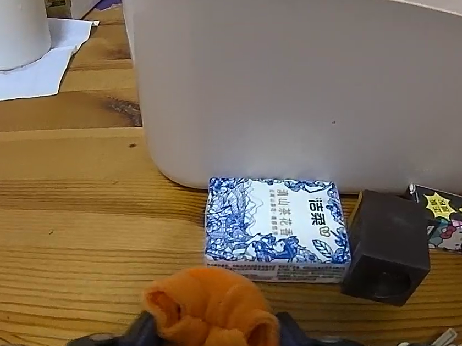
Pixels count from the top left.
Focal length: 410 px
**Going by the photo, to move the beige bin at pixel (354, 66) to where the blue-white packet is, would you go right or left?**
Left

**Up or down in the image: which way must the orange cloth at pixel (214, 327) move to reach the beige bin at pixel (354, 66)?**
Up

**one word, left or right: which side of the beige bin at pixel (354, 66) is the orange cloth at pixel (214, 327) on in the picture?**
Left

**Is the blue-white packet thinner than 92 millimetres across?**
Yes

**The blue-white packet won't move. To reach it, does the orange cloth at pixel (214, 327) go up or down in the image?**
Up

